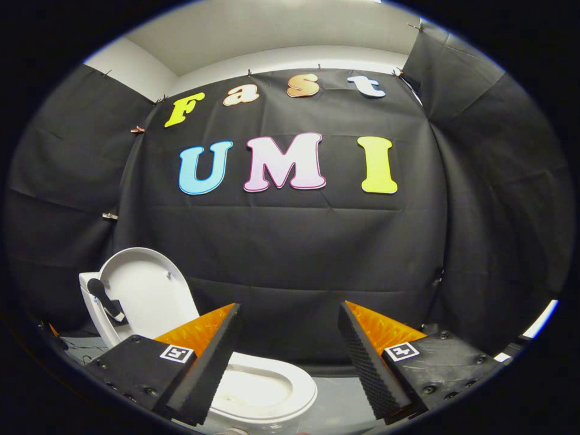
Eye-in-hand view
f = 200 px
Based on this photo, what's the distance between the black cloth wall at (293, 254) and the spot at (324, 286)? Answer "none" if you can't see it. 194 mm
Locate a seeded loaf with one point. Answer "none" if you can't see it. none
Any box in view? no
